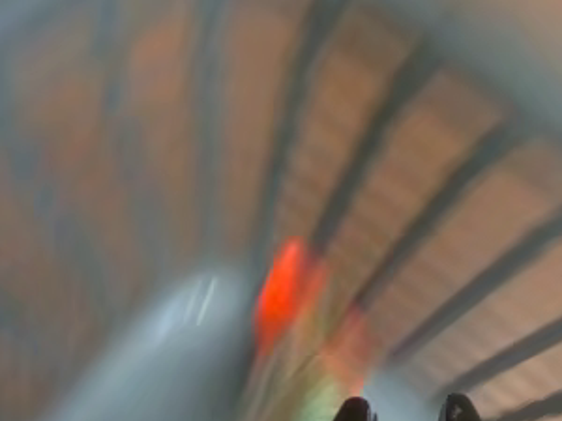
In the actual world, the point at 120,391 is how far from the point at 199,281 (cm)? 7.0 cm
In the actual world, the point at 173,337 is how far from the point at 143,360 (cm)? 1.9 cm
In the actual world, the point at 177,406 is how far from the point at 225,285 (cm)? 7.0 cm
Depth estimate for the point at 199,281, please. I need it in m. 0.359 m
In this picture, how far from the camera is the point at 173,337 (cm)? 35.7 cm
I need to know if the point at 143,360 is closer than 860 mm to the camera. Yes
